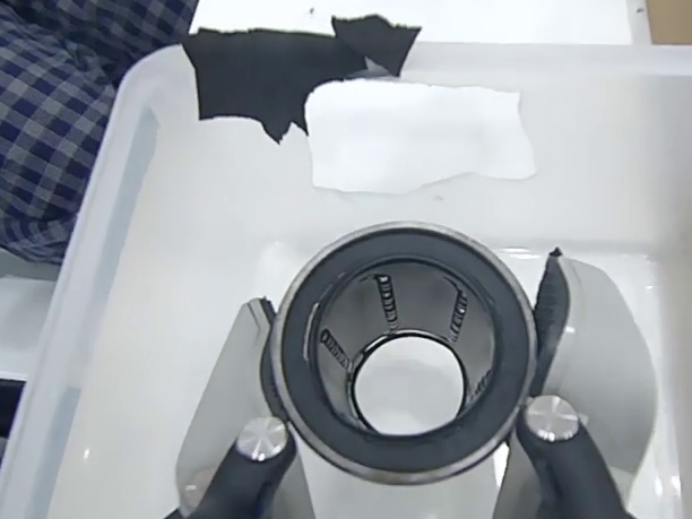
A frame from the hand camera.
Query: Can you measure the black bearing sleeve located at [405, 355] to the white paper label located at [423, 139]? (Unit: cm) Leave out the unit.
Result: 8.6
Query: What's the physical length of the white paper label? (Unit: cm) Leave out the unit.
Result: 7.0
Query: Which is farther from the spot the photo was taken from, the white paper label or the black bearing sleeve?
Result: black bearing sleeve
